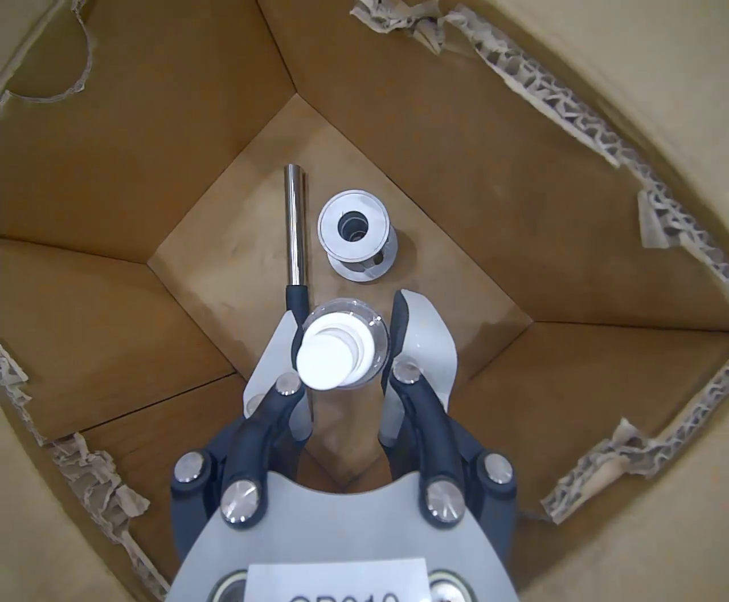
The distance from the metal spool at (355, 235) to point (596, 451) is 16.2 cm.
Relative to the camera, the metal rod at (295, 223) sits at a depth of 23.8 cm.
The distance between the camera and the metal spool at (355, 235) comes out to 19.0 cm.
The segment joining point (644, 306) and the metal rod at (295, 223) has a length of 22.7 cm.
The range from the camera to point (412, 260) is 23.4 cm.
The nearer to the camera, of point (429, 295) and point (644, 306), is point (644, 306).
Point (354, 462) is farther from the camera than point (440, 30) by 15.6 cm.
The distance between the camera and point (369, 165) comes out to 23.8 cm.
